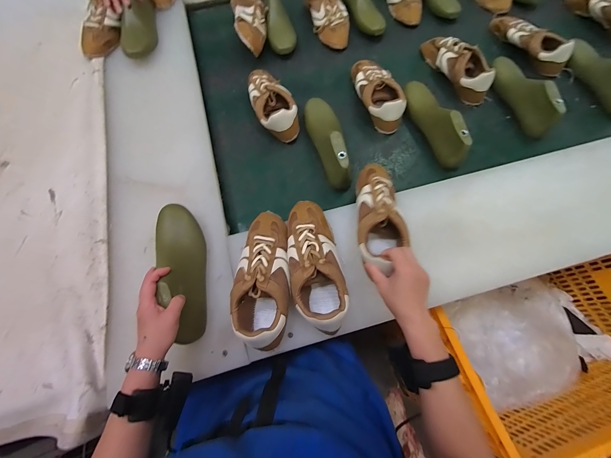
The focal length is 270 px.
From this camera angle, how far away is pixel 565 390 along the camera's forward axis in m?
0.722

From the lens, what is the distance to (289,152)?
683mm

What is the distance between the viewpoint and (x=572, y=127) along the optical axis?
0.681m

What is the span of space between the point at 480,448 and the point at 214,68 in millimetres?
976

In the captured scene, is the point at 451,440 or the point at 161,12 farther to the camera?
the point at 161,12

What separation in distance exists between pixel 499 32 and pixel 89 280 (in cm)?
125.0

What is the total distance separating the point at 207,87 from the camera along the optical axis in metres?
0.745

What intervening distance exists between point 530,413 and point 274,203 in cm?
84.3

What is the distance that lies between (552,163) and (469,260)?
343mm

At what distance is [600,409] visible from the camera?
1.979 ft

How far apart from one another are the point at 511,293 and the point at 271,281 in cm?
80.1

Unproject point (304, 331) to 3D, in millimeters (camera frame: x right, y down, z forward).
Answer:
(-2, 187, 485)

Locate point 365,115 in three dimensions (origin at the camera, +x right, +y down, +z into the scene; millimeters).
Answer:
(162, -306, 718)

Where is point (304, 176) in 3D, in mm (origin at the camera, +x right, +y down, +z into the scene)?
(-3, -130, 656)

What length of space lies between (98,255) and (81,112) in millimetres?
399

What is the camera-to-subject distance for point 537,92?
0.642 m

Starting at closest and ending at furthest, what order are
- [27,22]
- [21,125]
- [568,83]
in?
[21,125]
[568,83]
[27,22]

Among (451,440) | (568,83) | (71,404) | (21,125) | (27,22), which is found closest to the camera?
(451,440)

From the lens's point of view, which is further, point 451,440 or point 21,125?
point 21,125

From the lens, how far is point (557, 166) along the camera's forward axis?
0.615 m

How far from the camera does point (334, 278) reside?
17.62 inches

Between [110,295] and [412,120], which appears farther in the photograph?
[412,120]

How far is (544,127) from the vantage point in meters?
0.645
